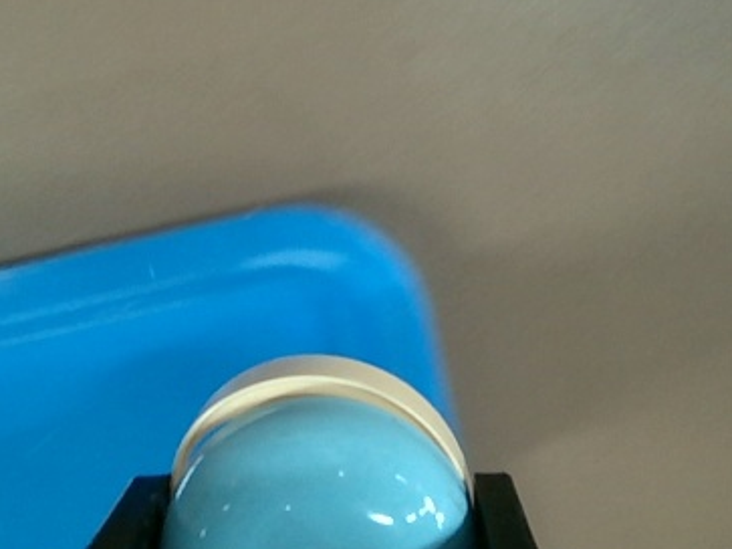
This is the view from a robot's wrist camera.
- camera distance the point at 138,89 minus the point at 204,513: 9.7 cm
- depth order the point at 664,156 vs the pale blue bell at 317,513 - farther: the point at 664,156
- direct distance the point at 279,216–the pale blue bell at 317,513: 9.3 cm
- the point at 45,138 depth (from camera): 22.6 cm
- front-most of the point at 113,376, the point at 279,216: the point at 279,216
